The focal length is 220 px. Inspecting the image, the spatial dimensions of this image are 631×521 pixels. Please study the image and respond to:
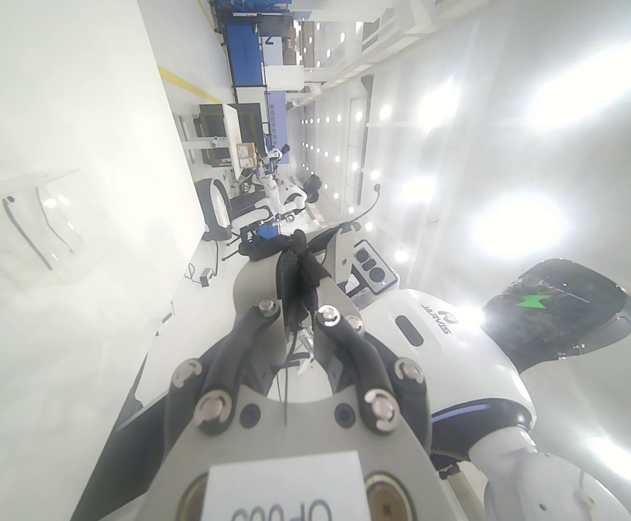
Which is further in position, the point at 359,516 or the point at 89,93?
the point at 89,93

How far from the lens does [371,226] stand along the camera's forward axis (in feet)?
19.139

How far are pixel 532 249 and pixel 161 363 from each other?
164.62 inches

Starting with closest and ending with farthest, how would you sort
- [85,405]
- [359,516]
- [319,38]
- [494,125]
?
[359,516]
[85,405]
[494,125]
[319,38]

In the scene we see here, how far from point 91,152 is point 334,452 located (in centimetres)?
46.2

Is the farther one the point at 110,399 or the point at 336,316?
the point at 110,399

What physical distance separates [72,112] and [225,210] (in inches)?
92.03

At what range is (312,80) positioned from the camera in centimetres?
579.9

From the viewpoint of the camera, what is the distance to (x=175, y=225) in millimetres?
557

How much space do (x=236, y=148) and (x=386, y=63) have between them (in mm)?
4453

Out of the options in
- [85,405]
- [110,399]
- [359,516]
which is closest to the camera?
[359,516]

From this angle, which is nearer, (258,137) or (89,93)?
(89,93)

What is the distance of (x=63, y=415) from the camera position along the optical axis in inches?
9.23

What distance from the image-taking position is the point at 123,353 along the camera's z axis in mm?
332

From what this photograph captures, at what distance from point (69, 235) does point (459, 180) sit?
442.8cm

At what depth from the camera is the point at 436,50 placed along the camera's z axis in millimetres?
3468

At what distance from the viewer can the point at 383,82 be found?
15.240ft

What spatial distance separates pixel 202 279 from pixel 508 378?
2.576 meters

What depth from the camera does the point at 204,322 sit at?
241.4 centimetres

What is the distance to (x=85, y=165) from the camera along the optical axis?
0.308m

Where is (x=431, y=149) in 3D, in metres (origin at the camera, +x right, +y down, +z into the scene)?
(2.256, -1.919, 3.872)

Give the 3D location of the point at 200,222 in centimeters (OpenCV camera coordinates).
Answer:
(-35.0, -12.4, 74.7)

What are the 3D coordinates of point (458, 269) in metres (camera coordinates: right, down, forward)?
(2.689, 0.186, 3.809)
